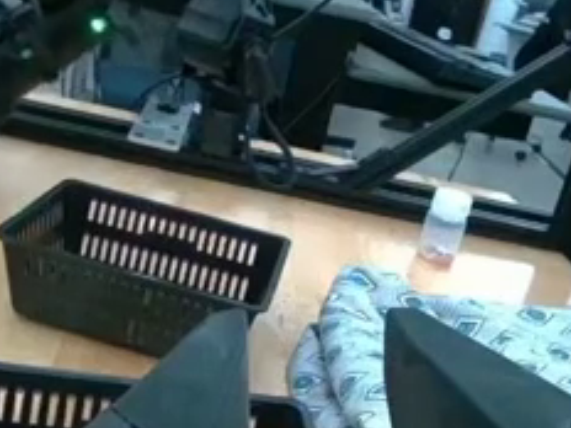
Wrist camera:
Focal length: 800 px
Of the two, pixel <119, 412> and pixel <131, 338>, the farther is pixel <131, 338>.
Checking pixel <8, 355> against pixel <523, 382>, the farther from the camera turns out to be pixel <8, 355>.
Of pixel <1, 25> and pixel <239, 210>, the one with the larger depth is pixel <239, 210>.
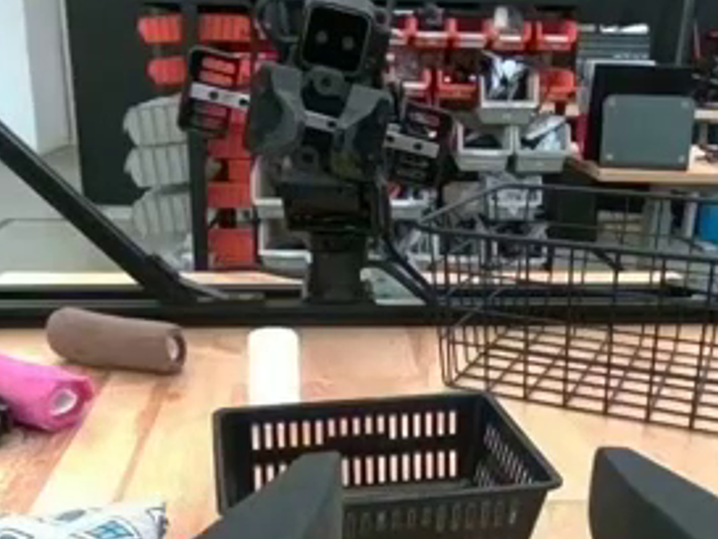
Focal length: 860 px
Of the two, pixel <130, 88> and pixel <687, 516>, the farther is pixel <130, 88>.
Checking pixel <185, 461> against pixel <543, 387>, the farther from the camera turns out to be pixel <543, 387>.
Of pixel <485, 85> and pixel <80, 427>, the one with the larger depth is pixel <485, 85>.
